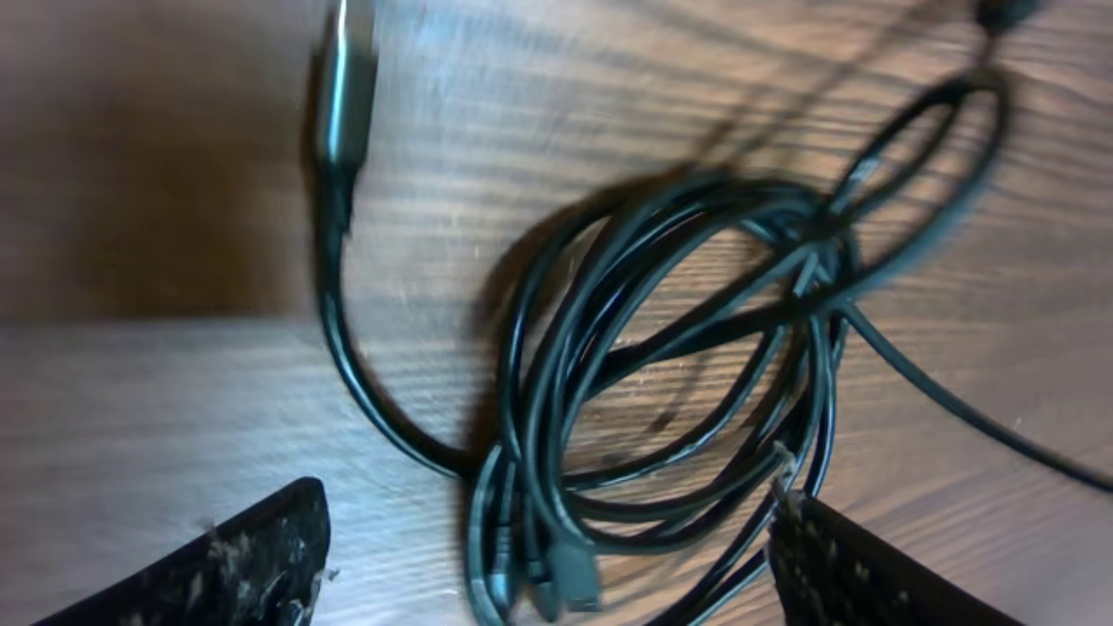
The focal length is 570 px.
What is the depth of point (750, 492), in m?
0.19
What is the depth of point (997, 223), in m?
0.20
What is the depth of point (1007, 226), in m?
0.21
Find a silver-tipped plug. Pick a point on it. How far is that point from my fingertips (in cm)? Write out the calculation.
Where the fingertips would meet: at (552, 514), depth: about 9.5 cm
Silver-tipped plug: at (345, 87), depth: about 11.1 cm
Ahead = object depth - fingertip depth = 11.1 - 9.5 = 1.6 cm
Right of the fingertips: about -4.1 cm
Down from the fingertips: about -7.8 cm
Straight-line distance = sqrt(ahead^2 + right^2 + down^2) = sqrt(1.6^2 + (-4.1)^2 + (-7.8)^2) = 9.0 cm
